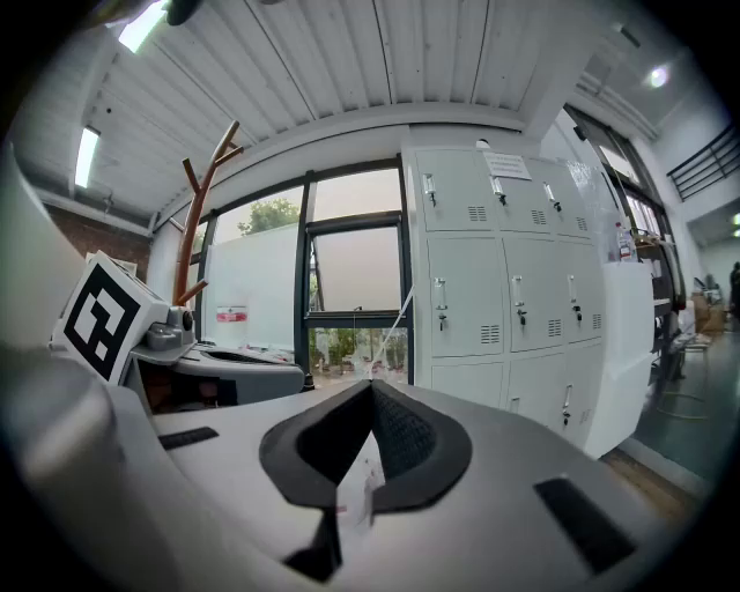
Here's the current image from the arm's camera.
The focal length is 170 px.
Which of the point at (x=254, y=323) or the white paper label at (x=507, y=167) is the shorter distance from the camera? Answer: white paper label at (x=507, y=167)
